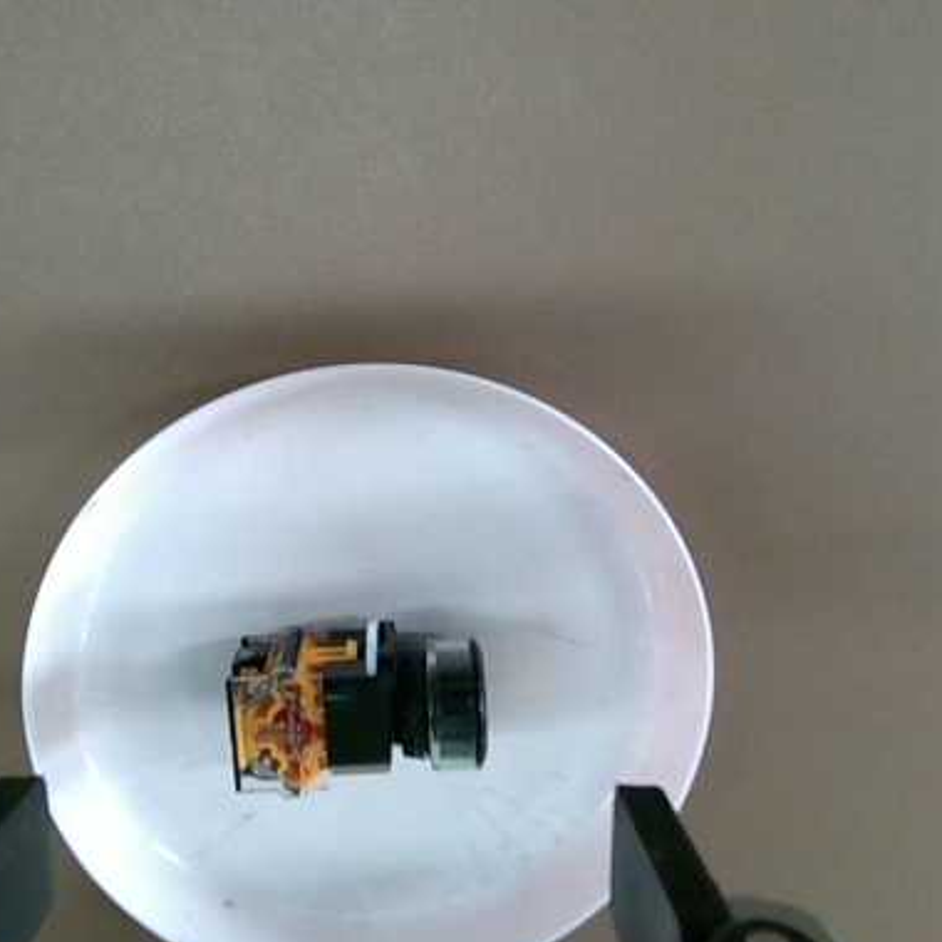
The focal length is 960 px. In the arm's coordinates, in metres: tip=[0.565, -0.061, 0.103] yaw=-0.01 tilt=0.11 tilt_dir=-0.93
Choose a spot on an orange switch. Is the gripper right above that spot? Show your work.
Orange switch: pixel (348, 705)
Going straight down, the gripper lands at: (334, 597)
Offset right in the picture ≈ 0.002 m
Offset up in the picture ≈ -0.018 m
Picture right, in the arm's axes = (cos(yaw), sin(yaw)) = (cos(-0.01), sin(-0.01)) = (1.000, -0.010)
Picture up, in the arm's axes = (-sin(yaw), cos(yaw)) = (0.010, 1.000)
Move = offset right · picture right + offset up · picture up = 0.002 · (1.000, -0.010) + (-0.018) · (0.010, 1.000) = (0.002, -0.018) m
New position = tip + move = (0.565, -0.061) + (0.002, -0.018) = (0.567, -0.079) m
Distance to move = √(0.002² + (-0.018)²) = 0.018 m
Lined up (within 0.02 m)? 0.018 < 0.02, so yes
